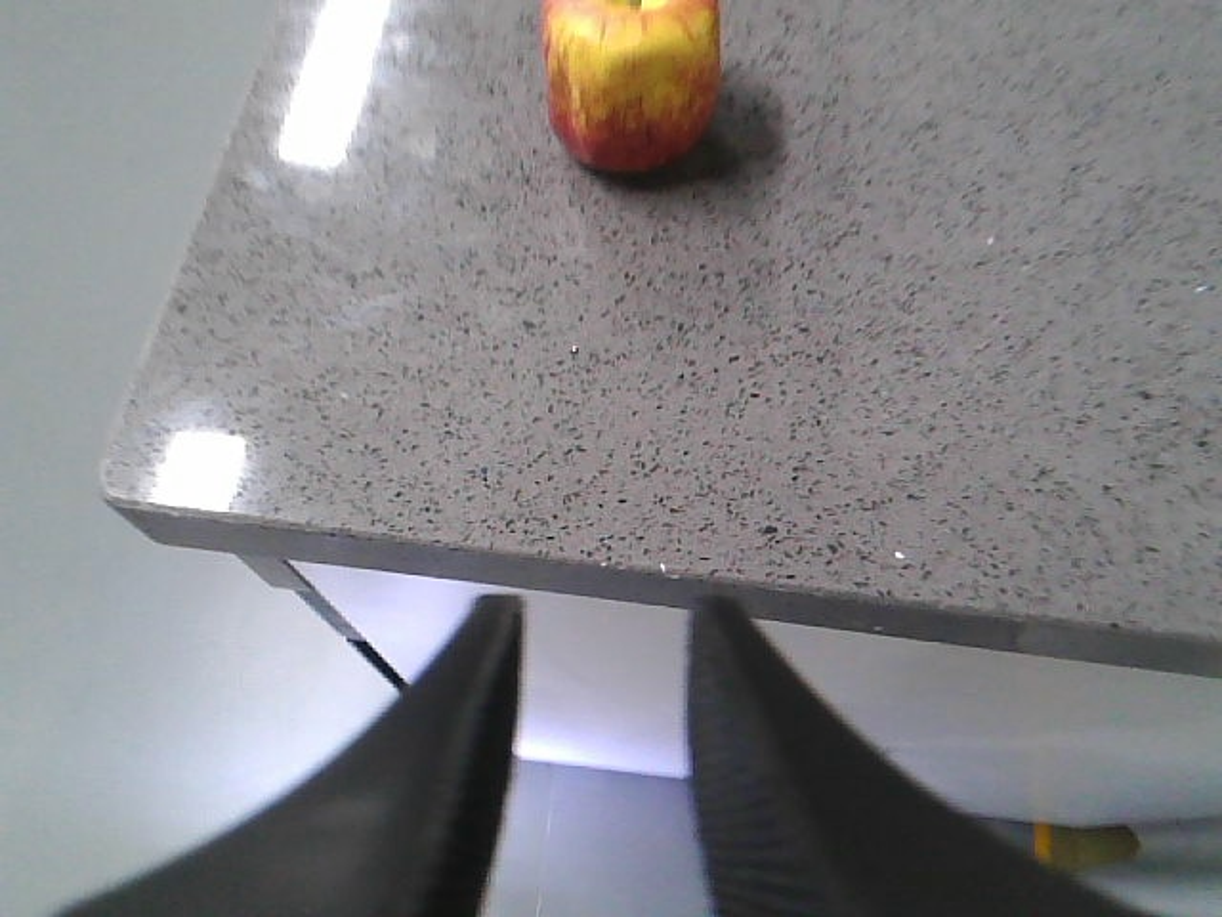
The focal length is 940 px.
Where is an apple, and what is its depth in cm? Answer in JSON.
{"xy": [634, 65], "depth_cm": 31.1}
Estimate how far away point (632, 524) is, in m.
0.30
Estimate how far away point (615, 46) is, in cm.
30.7
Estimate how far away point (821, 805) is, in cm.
7.2
